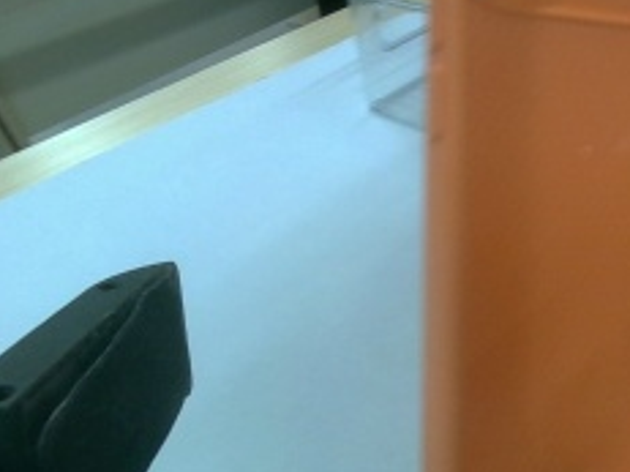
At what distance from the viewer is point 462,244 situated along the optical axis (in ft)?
0.36

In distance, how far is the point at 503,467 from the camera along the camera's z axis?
116mm

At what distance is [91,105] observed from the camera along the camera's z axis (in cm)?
151.7

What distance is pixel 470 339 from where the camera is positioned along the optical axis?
0.364 feet

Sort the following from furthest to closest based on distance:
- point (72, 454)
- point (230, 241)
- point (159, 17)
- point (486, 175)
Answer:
point (159, 17), point (230, 241), point (486, 175), point (72, 454)

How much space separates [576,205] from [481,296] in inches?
1.05

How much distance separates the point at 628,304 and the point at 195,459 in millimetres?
150

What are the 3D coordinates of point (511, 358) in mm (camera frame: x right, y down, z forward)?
(39, 25, 113)

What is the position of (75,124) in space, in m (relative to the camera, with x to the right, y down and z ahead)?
(-0.563, -0.266, 1.510)

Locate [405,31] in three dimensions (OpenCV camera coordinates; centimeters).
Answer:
(4.8, -10.7, 30.7)

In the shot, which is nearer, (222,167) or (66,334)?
(66,334)

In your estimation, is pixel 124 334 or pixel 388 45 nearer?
pixel 124 334

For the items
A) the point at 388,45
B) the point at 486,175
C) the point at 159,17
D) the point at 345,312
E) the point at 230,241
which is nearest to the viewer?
the point at 486,175

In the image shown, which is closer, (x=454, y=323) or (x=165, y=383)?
(x=165, y=383)

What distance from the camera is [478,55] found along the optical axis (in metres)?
0.11

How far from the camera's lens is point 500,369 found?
4.46 inches

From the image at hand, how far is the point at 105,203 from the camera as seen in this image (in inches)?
13.32

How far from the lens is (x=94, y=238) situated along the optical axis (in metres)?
0.32

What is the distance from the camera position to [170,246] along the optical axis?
297mm

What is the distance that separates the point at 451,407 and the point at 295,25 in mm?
1816

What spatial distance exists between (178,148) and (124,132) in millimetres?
96

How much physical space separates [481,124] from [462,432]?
60 millimetres

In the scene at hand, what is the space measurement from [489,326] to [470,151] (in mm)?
34
